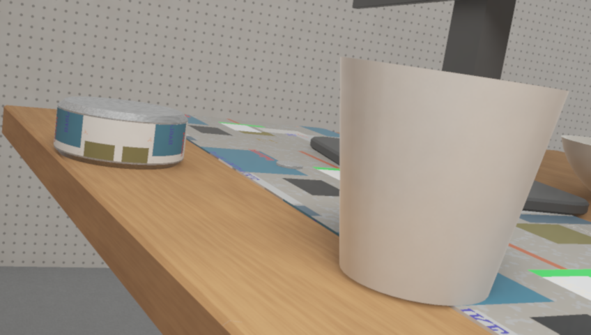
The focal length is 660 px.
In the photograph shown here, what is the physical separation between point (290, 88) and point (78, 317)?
4.305 feet

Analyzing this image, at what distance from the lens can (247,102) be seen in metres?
2.879

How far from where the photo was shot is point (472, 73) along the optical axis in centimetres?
52.5

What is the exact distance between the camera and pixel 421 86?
224mm

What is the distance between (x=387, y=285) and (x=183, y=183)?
18.2 cm

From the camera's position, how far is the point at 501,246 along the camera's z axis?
25.1 cm

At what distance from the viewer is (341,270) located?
0.275 metres

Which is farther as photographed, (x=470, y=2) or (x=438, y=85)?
(x=470, y=2)

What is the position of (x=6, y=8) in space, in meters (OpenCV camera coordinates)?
(-1.081, -0.593, 2.459)

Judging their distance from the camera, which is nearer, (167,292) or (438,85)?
(438,85)

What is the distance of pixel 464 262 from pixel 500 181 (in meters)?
0.033

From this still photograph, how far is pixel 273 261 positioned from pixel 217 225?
52 millimetres

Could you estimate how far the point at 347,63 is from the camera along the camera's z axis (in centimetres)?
25.0

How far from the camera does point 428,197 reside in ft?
0.768

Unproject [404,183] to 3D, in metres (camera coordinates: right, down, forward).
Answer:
(0.039, 0.006, 0.236)

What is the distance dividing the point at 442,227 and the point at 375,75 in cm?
6.0

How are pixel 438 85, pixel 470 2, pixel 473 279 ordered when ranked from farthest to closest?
pixel 470 2 → pixel 473 279 → pixel 438 85

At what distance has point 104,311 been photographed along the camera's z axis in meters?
2.371

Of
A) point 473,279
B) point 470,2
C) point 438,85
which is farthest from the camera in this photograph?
point 470,2

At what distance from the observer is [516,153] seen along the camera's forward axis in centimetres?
23.3

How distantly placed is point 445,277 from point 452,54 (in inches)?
13.92

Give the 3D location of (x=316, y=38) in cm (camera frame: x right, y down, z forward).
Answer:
(9.5, -57.7, 293.4)
